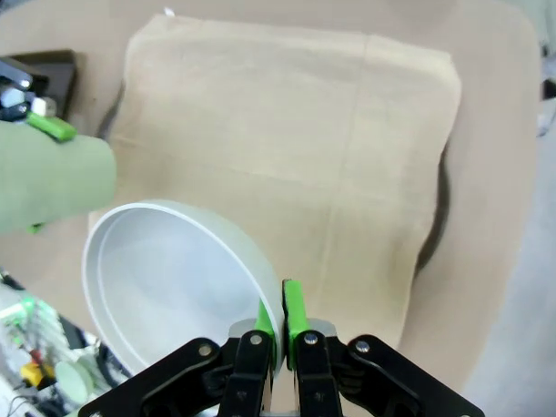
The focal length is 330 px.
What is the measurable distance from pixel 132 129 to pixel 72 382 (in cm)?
62.6

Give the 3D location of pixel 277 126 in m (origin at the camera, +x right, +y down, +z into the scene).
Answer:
(-0.001, -0.089, 0.349)

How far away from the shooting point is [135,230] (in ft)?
0.527

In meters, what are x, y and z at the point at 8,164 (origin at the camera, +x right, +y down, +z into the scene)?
(-0.164, -0.028, 0.152)

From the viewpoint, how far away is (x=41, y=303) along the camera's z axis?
675 mm

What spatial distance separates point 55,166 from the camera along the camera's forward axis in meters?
0.195

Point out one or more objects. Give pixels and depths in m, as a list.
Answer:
- mat (292, 144): 0.345 m
- bowl (166, 272): 0.171 m

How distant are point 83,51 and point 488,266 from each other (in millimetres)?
644

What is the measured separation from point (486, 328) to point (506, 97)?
0.842 ft

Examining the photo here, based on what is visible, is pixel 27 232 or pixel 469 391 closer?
pixel 27 232

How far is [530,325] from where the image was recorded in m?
1.028

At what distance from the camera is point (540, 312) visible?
1017mm

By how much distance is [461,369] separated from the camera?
1.012ft

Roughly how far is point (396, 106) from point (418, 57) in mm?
67

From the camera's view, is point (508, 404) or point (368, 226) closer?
point (368, 226)

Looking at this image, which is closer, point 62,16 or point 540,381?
point 62,16

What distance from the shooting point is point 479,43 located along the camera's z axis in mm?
295

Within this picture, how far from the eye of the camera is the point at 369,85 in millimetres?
317
